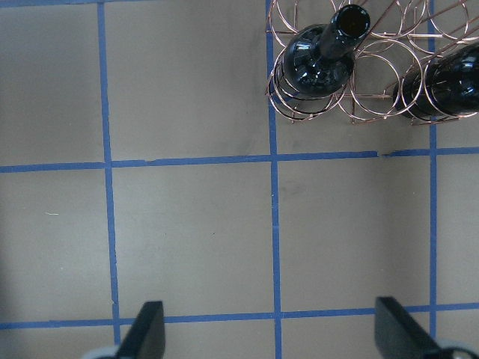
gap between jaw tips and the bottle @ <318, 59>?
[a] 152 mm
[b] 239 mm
b
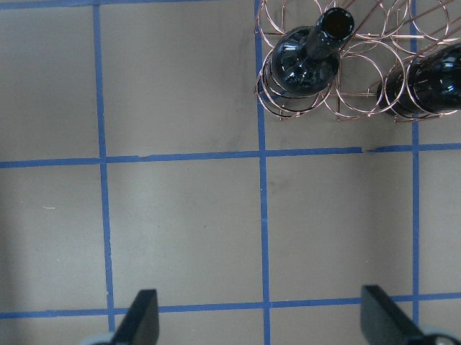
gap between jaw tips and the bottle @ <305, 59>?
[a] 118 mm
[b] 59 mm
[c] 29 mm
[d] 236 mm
d
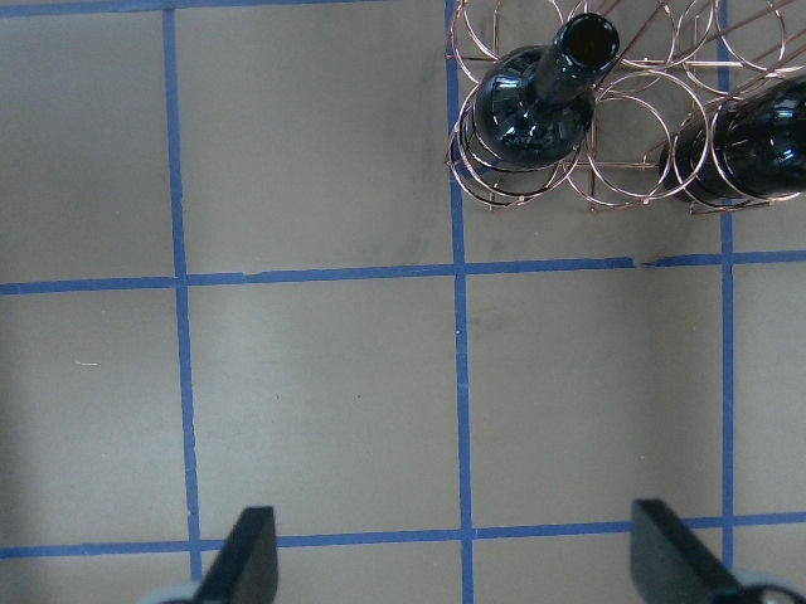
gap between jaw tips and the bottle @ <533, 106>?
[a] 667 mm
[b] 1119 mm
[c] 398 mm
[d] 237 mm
d
